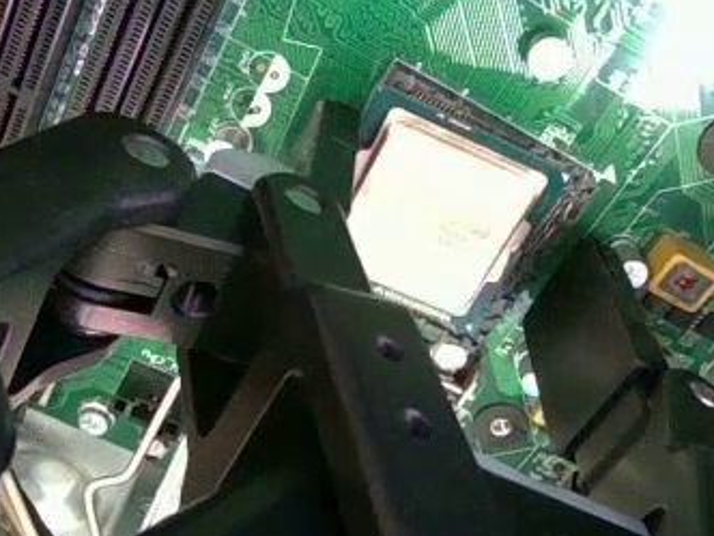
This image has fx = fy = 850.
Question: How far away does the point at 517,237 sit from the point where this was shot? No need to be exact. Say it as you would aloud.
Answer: Six inches.

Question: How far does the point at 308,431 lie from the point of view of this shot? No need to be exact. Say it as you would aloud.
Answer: Three inches.

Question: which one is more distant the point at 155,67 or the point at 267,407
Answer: The point at 155,67.

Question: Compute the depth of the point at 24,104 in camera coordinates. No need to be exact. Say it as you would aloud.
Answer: Six inches.

